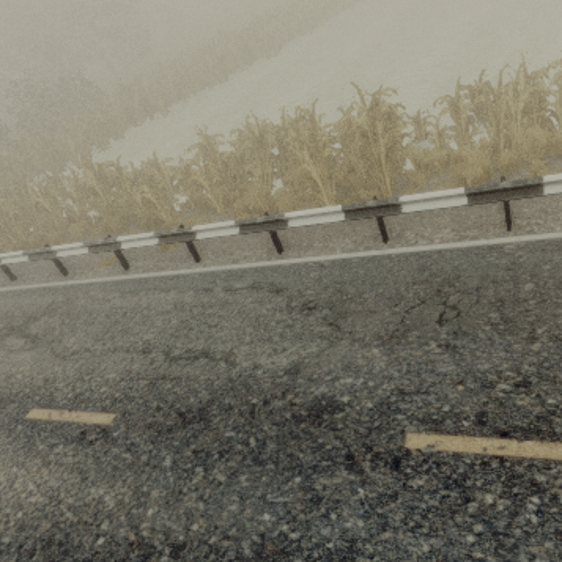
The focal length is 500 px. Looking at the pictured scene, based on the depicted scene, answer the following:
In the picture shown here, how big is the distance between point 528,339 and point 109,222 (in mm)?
10941

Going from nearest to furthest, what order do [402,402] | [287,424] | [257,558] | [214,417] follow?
[257,558] < [402,402] < [287,424] < [214,417]

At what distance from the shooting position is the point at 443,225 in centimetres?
842

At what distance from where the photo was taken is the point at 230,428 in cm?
607

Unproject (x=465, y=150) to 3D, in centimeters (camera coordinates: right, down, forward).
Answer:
(371, -262, 992)

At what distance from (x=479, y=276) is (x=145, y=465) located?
492cm

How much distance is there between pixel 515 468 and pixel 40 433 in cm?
629

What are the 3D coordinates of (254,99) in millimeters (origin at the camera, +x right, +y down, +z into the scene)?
(-1221, -8667, 24223)

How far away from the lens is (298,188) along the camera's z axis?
11.5m

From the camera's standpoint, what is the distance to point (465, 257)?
23.7 feet

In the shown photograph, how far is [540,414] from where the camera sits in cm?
471

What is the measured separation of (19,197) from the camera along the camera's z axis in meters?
16.3

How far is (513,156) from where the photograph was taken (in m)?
8.89

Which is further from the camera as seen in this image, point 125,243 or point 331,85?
point 331,85

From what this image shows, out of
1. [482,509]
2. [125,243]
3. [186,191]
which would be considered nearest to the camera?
[482,509]

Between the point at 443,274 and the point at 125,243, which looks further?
the point at 125,243

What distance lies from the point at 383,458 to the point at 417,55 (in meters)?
19.6

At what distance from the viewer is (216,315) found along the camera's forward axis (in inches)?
326

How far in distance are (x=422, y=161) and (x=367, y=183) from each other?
1.22 metres

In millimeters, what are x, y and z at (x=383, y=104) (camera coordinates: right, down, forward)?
(2092, -3569, 10103)

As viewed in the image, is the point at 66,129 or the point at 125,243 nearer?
the point at 125,243

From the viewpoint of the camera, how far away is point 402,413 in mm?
5322
